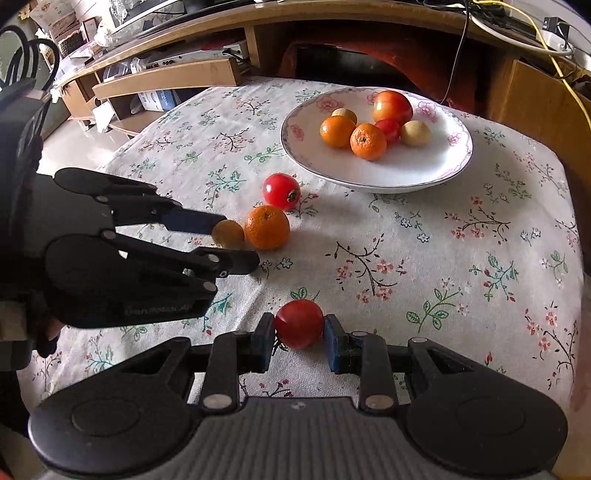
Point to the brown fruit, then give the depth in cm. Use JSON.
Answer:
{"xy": [228, 233], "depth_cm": 19.3}

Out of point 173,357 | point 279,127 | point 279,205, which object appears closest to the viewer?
point 173,357

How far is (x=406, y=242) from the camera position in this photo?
0.19 meters

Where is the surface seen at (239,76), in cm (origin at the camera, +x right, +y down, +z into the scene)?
(-9.9, -30.3, 38.4)

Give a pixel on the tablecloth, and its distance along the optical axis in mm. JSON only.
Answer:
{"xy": [461, 259], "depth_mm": 173}

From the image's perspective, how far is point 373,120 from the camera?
26.3cm

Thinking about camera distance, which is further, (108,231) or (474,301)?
(474,301)

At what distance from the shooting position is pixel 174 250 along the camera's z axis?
0.13m

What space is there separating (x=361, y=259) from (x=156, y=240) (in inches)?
6.94

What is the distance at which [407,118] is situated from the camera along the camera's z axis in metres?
0.23

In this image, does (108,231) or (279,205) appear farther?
(279,205)

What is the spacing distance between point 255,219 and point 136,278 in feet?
0.32

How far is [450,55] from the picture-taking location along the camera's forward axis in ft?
1.14

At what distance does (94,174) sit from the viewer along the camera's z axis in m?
0.15

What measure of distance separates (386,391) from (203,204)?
22.8cm

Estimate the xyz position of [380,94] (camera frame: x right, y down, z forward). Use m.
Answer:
(0.083, -0.164, 0.234)

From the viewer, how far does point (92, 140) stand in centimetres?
123.9

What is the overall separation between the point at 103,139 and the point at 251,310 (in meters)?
1.58

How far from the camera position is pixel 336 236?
0.664ft
